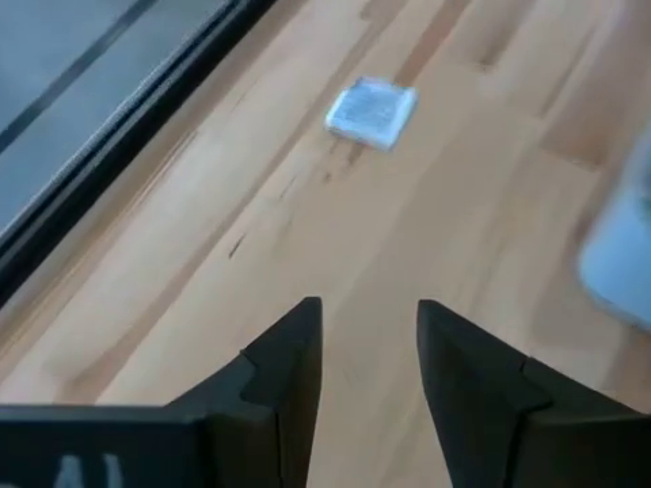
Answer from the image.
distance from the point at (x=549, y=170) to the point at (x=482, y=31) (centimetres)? Close to 12.6 centimetres.
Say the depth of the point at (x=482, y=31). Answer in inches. Roughly 12.7 inches from the viewpoint.
